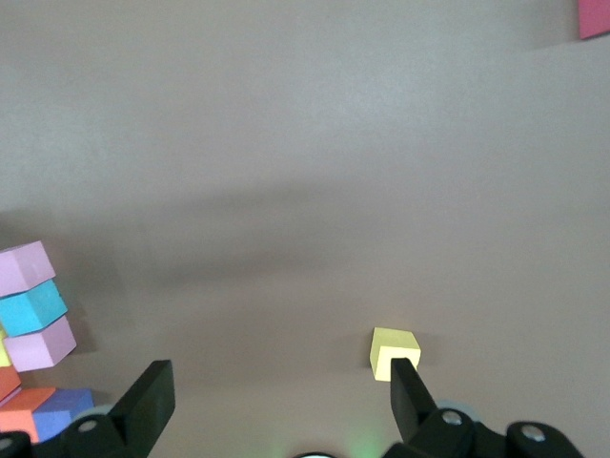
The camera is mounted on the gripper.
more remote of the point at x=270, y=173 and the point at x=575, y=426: point at x=575, y=426
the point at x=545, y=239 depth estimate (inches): 22.2
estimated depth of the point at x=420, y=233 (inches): 22.3
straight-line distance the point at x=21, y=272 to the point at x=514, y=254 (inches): 29.4
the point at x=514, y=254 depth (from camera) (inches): 22.5
